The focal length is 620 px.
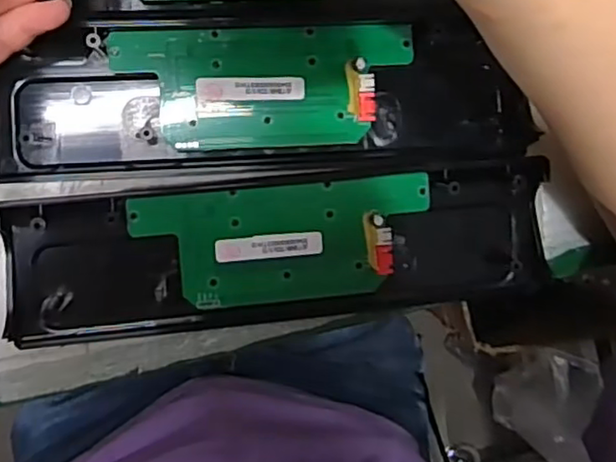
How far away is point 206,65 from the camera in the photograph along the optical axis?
0.268 m

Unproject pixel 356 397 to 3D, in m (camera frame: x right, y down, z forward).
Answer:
(0.034, 0.121, 0.489)

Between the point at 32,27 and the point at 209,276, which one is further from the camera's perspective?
the point at 209,276

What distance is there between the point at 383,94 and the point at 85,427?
12.66 inches

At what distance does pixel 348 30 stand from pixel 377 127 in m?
0.048

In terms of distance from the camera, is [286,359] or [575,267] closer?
[575,267]

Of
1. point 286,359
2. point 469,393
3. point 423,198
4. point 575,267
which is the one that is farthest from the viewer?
point 469,393

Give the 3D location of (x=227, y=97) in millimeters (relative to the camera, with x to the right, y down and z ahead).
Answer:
(-37, -60, 271)

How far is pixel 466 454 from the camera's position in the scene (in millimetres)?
1234

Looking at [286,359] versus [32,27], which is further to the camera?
[286,359]

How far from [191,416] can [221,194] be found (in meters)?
0.211

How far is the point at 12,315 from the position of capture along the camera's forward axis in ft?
0.875

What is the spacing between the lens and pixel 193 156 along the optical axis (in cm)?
28.0

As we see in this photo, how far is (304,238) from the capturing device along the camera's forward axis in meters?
0.290

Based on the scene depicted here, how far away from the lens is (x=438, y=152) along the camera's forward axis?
306 mm

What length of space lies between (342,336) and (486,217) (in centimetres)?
20.3

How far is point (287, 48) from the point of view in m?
0.276

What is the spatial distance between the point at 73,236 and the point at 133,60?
0.084 m

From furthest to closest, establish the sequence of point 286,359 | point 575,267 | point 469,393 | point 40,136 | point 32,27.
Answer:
point 469,393
point 286,359
point 575,267
point 40,136
point 32,27

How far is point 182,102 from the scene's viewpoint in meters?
0.268

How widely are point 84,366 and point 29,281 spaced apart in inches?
1.93

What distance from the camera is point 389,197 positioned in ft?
0.966

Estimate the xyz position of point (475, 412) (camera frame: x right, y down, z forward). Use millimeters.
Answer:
(294, 316, 1212)
